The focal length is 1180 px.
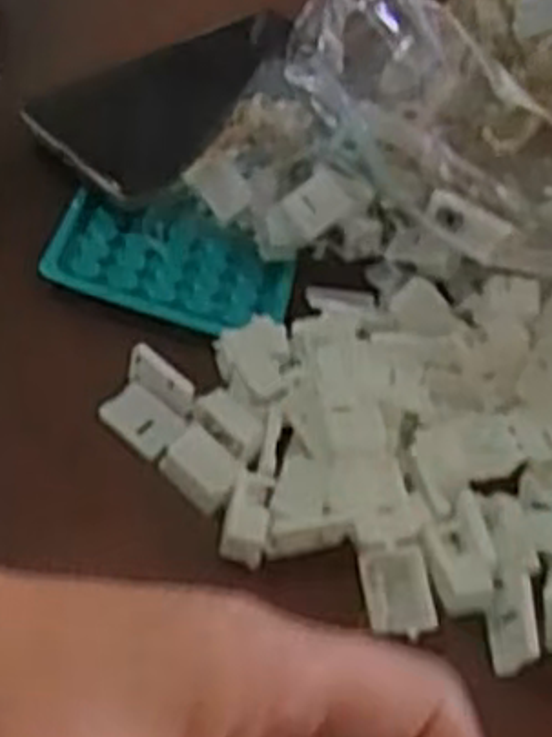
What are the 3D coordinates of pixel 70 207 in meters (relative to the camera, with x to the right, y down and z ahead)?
(-0.085, -0.066, 0.480)

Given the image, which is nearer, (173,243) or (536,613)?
(536,613)

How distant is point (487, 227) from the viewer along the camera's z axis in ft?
1.310

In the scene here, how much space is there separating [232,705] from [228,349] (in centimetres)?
20.5

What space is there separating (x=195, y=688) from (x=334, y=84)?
0.239 metres

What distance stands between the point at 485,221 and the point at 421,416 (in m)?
0.077

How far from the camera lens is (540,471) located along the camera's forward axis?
0.430 metres

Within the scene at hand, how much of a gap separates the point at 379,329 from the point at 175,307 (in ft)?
0.259

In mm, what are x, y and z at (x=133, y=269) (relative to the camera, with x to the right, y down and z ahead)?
(-57, -40, 471)

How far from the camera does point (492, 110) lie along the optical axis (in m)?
0.460

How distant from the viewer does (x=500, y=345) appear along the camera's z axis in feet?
1.459

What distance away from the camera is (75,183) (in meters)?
0.488

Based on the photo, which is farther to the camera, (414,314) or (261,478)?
(414,314)

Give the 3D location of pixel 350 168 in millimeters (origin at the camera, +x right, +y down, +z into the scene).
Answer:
(30, -81, 479)

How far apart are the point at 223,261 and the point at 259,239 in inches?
0.69

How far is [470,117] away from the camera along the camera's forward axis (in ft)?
1.516

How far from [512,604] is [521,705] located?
2.9cm

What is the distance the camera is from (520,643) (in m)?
0.403

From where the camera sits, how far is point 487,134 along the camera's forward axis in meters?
0.458

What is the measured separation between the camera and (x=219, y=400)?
0.424 meters
